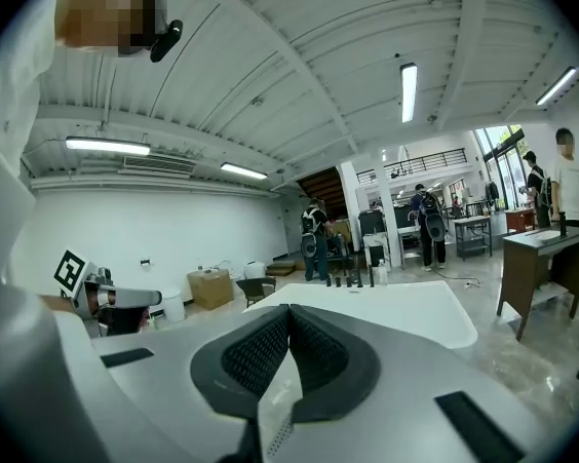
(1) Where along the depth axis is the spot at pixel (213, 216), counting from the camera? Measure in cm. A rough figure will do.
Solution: 361 cm
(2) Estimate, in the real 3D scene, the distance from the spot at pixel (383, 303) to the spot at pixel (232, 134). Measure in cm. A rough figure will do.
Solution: 297 cm
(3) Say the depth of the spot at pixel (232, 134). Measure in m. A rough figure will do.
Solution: 2.26 m
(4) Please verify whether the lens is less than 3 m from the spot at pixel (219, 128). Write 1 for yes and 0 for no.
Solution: 1
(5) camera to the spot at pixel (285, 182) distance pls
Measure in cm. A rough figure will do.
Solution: 430 cm
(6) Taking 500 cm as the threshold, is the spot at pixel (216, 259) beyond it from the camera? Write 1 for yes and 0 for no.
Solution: 0
